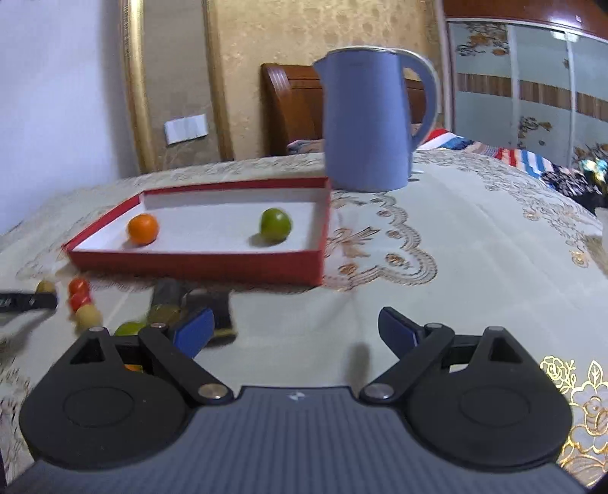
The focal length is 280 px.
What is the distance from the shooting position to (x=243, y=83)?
44.47 inches

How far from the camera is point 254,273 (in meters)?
0.229

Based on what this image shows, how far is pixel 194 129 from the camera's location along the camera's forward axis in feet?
3.346

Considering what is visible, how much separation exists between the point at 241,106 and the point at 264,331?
1202 mm

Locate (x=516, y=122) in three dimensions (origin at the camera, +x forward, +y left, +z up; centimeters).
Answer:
(226.5, -250.1, 133.9)

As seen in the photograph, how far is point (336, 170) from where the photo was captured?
438 mm

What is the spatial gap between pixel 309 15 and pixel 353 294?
64.34 inches

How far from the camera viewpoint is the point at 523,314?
16.1 cm

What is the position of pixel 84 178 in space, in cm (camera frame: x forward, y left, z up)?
(85.1, 81.2, 23.9)

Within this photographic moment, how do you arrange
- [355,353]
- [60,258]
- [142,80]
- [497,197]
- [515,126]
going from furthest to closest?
[515,126] → [142,80] → [497,197] → [60,258] → [355,353]

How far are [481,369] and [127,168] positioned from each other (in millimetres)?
1210

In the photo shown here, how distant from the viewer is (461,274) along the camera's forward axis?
218mm

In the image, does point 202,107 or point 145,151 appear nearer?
point 145,151

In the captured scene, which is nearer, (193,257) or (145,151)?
(193,257)

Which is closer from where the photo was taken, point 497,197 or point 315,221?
point 315,221

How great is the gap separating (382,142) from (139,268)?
0.363 m

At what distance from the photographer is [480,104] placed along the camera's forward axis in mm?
2549

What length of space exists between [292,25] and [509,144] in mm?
2785

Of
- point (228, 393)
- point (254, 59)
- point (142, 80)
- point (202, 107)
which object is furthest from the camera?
point (254, 59)

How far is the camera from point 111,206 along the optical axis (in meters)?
0.505

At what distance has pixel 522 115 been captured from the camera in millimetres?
2173

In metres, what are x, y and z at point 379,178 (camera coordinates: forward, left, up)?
(0.413, -0.127, 0.096)

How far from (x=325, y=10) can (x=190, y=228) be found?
165.3 cm
